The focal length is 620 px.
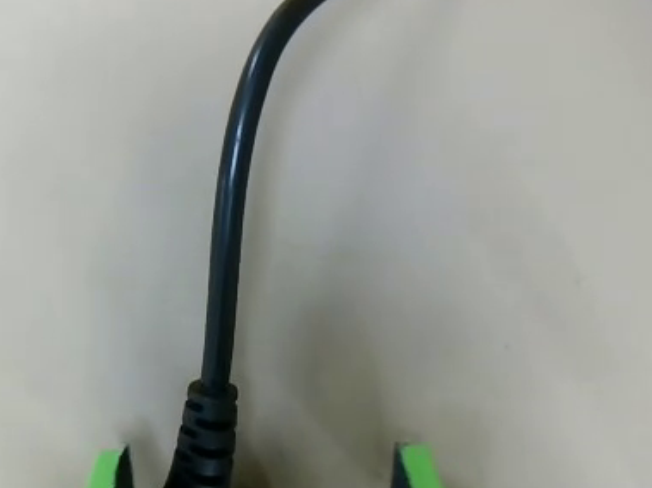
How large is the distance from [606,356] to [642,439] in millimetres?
29

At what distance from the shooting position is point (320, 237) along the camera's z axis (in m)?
0.163

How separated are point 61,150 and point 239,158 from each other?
0.063 m

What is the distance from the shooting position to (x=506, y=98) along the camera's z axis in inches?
6.56

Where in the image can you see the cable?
(231, 222)

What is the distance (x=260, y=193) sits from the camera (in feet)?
0.535

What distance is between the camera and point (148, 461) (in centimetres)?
15.7

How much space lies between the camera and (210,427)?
13.4cm

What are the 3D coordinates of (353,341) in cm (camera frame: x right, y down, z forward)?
(0.7, 2.5, 16.1)

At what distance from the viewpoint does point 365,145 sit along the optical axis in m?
0.165

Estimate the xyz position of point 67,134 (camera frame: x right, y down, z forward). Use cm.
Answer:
(-7.2, -3.2, 16.3)

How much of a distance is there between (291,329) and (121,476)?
58 mm

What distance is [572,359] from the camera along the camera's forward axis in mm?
162

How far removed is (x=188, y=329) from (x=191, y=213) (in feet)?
0.101

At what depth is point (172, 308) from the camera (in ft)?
0.527
